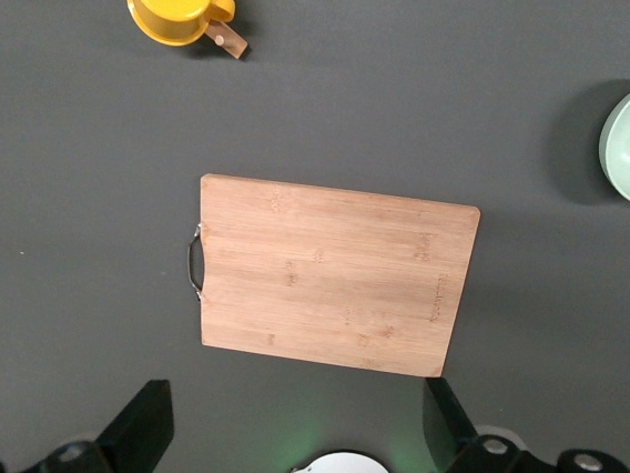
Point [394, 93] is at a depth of 46.9 centimetres.
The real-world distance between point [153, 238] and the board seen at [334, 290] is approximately 24.2 centimetres.
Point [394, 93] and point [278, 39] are 13.7 centimetres apart.
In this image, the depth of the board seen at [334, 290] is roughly 54.5 centimetres.
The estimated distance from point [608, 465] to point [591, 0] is 48.2 centimetres.
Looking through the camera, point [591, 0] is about 42.0 centimetres away.
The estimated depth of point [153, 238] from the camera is 55.8 centimetres.
